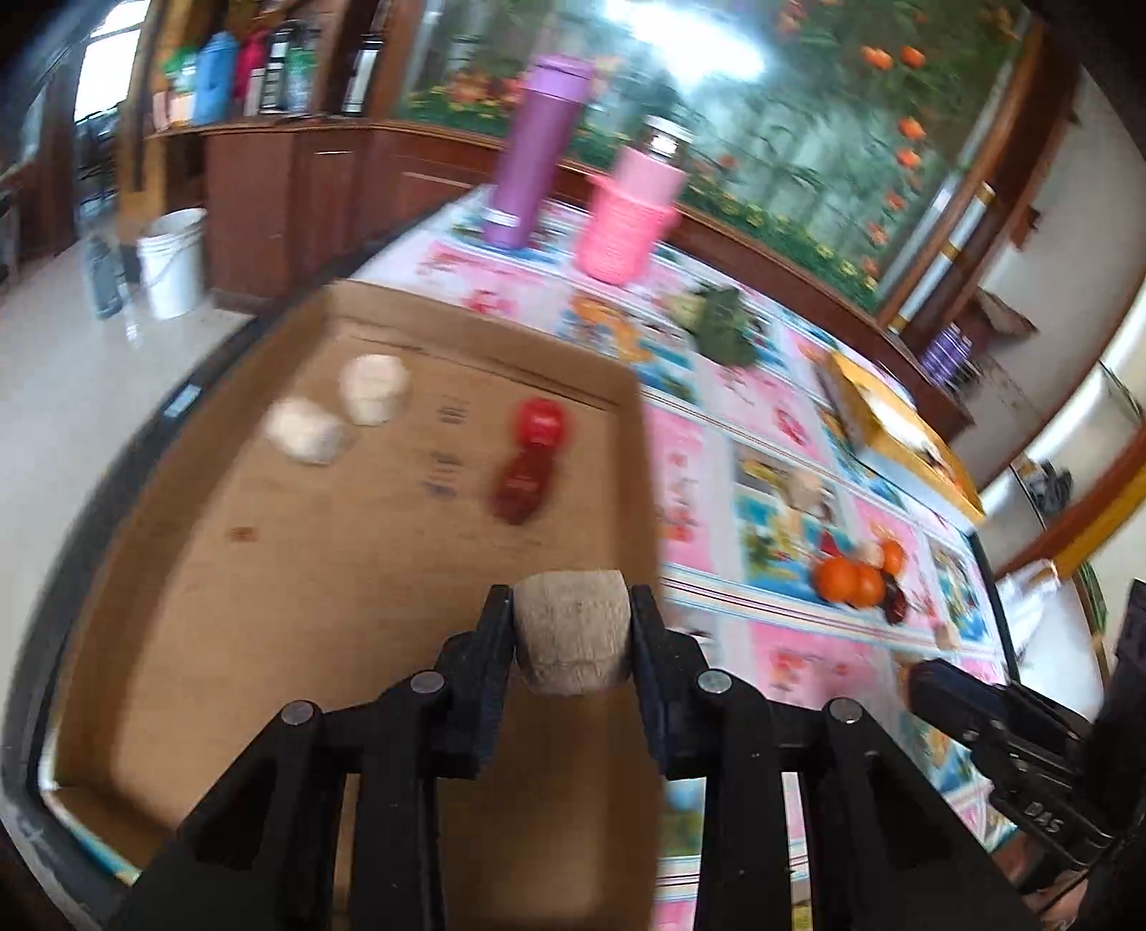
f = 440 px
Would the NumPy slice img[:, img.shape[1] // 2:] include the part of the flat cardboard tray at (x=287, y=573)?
no
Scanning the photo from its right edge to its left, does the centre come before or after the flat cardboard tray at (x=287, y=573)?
before
